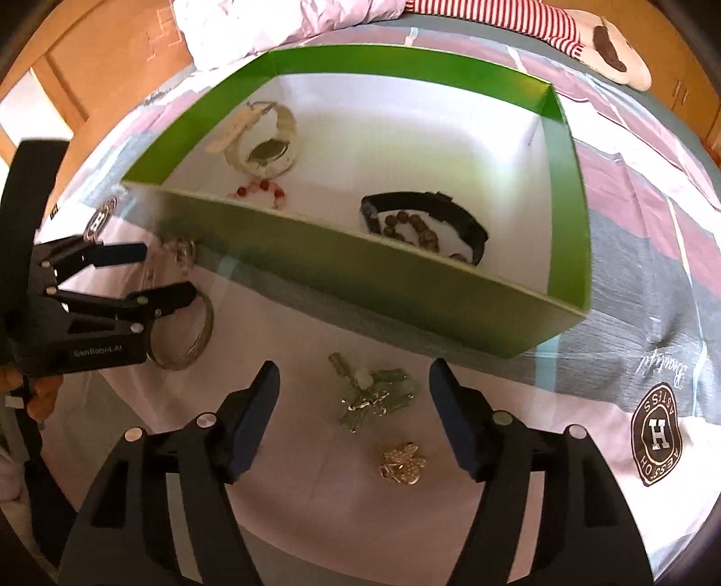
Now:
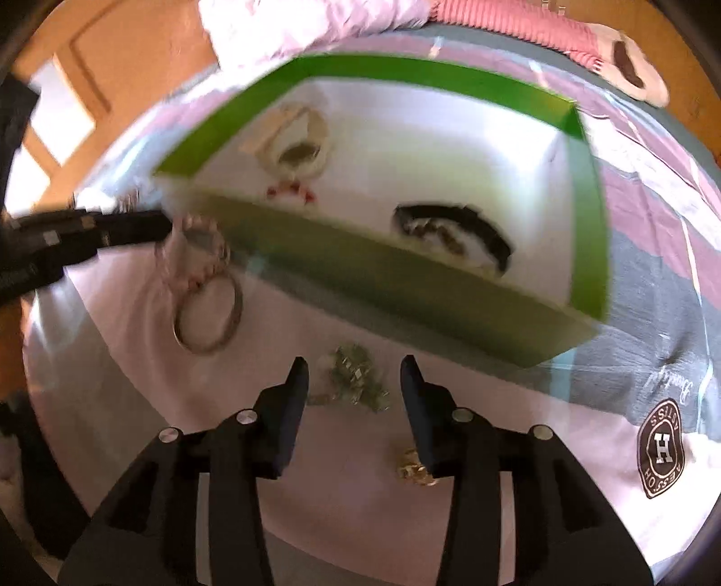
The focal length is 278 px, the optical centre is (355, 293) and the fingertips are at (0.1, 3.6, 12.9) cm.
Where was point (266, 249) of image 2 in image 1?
[237, 249]
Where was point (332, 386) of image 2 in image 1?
[305, 388]
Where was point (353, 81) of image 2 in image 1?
[324, 75]
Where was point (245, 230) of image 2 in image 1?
[217, 231]
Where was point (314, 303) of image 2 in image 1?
[286, 303]
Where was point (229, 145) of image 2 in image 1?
[197, 146]
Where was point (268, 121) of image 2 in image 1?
[235, 119]
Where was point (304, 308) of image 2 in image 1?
[276, 309]
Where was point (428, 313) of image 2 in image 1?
[399, 306]
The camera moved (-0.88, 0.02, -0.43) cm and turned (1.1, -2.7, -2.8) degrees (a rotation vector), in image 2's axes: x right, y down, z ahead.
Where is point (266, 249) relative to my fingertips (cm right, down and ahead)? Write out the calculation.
In image 1: (237, 249)
Lens distortion: too large to triangulate
Depth ~ 16.2 cm
Right of the camera ~ -5.5 cm
Down from the camera ~ -2.7 cm
From the fingertips = (right, down, depth) - fingertips = (-5.5, -2.7, 16.2) - (0.1, 3.6, 12.9) = (-5.6, -6.3, 3.3) cm
Between the fingers? no
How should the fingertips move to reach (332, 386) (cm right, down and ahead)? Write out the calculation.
In image 1: (305, 388)
Lens distortion: too large to triangulate
Depth ~ 14.2 cm
Right of the camera ~ -1.3 cm
Down from the camera ~ 4.9 cm
From the fingertips = (right, down, depth) - fingertips = (-1.3, 4.9, 14.2) - (0.1, 3.6, 12.9) = (-1.4, 1.3, 1.3) cm
Between the fingers? maybe
